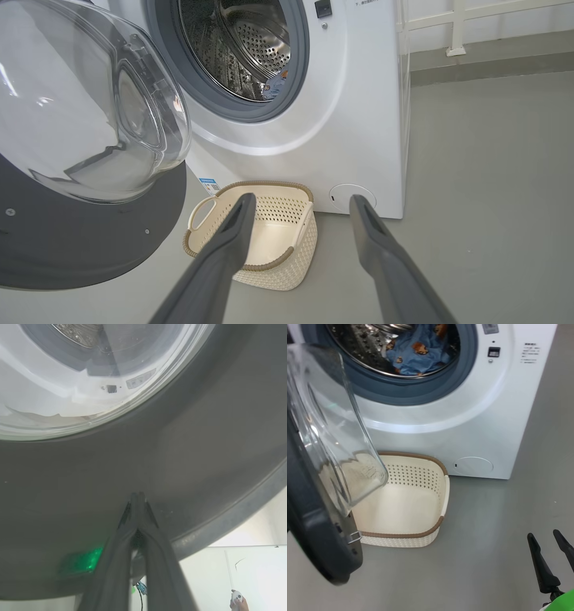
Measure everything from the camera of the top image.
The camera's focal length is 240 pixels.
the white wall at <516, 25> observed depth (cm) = 82.3
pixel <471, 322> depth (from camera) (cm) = 33.5
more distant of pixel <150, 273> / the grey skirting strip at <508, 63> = grey skirting strip at <508, 63>
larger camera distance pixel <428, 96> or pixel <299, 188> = pixel <428, 96>
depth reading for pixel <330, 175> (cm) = 48.3
